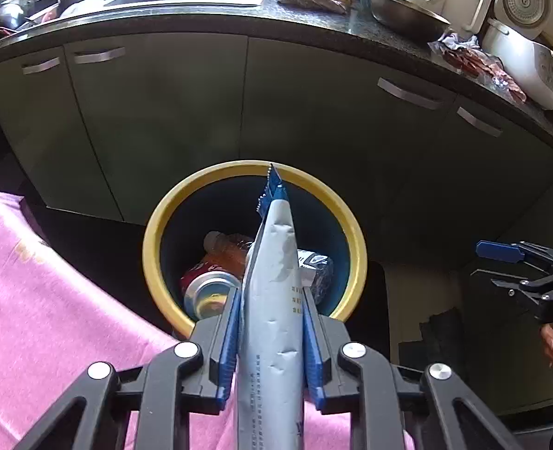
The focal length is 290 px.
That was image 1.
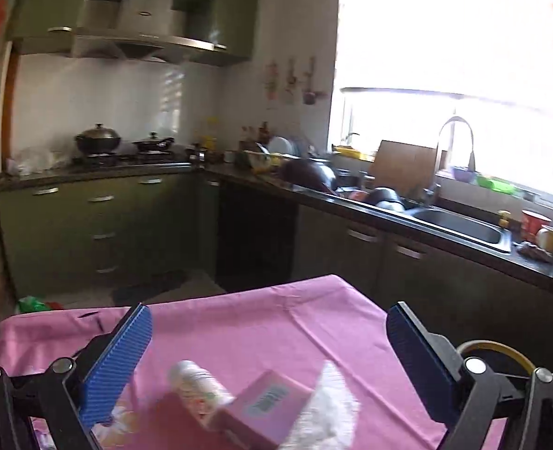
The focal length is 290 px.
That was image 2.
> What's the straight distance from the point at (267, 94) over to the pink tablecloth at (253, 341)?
~75.0 inches
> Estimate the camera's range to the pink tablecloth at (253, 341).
~15.2 inches
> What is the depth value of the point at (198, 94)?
~82.0 inches
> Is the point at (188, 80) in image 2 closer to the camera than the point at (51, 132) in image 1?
nope
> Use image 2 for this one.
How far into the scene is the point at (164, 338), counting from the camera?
~14.1 inches
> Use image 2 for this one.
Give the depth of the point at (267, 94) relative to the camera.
~76.0 inches
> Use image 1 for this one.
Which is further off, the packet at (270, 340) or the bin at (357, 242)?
the bin
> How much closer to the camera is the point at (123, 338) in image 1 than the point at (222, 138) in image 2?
81.0 inches
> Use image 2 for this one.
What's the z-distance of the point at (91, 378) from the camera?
~2.3 inches
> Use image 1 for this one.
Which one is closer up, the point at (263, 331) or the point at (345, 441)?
the point at (263, 331)
